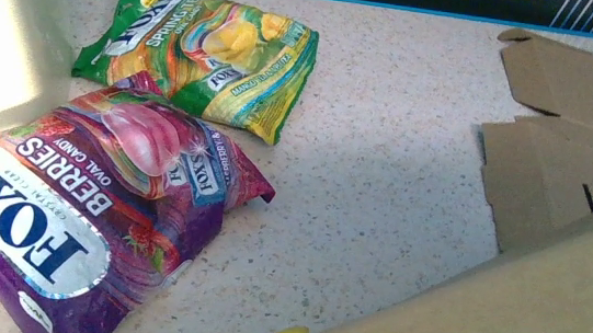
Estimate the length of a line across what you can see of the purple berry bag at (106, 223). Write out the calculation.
True span: about 10.7 cm
Endpoints: (16, 128), (164, 284)
Span in the image = sqrt((164 - 16)^2 + (284 - 128)^2) = 215 px
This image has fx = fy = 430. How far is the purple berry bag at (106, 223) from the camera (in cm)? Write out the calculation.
Distance = focal length * true span / span in the image = 430 * 10.7 / 215 = 21.4 cm
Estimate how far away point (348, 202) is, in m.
0.288
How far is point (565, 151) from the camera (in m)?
0.355
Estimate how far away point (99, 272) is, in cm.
18.7
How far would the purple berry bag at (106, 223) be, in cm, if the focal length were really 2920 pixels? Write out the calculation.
Distance = focal length * true span / span in the image = 2920 * 10.7 / 215 = 145.3 cm
